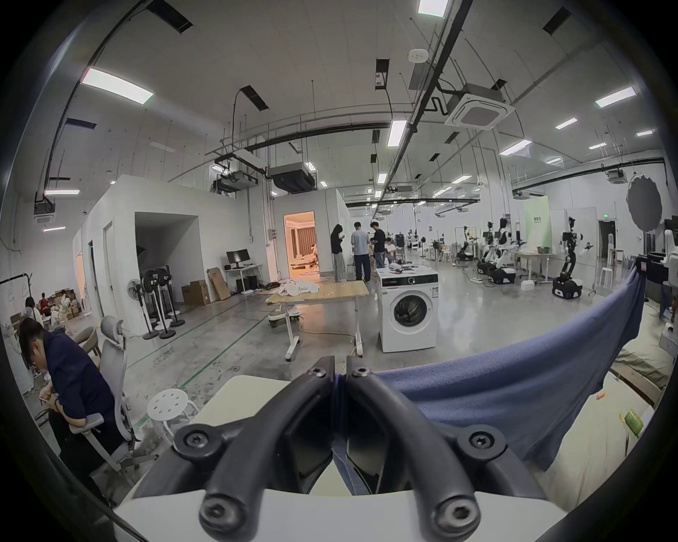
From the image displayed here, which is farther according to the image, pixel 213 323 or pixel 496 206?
pixel 496 206

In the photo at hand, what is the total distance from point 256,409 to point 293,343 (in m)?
1.579

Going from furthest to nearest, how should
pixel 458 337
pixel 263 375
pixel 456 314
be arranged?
1. pixel 456 314
2. pixel 458 337
3. pixel 263 375

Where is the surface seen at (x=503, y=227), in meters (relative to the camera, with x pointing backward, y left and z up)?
(-3.688, -3.937, 1.061)

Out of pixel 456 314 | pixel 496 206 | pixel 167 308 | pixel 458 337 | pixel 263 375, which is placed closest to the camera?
pixel 263 375

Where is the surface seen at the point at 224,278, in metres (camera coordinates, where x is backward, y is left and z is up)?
(-5.225, 3.355, -0.218)

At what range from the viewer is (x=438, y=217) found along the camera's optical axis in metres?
7.226

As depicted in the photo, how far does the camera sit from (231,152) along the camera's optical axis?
3809 millimetres

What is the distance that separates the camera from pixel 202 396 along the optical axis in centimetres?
131.6

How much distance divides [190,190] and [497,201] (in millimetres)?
9274

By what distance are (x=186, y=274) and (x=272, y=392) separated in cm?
546.8

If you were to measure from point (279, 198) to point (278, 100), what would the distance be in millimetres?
3480

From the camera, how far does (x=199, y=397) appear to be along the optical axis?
1291mm

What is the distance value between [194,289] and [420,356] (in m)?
5.275

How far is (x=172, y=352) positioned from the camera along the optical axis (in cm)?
203.0

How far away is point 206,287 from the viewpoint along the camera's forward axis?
450.2 centimetres

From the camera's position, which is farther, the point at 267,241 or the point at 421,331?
the point at 267,241

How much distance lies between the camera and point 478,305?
287.6 centimetres

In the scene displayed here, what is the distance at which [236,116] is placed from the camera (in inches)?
163.50

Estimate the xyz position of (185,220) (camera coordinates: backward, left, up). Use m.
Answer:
(-4.290, 4.189, 1.393)

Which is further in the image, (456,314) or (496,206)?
(496,206)

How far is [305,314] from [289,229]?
4.628 meters

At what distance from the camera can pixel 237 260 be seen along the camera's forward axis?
5386 mm
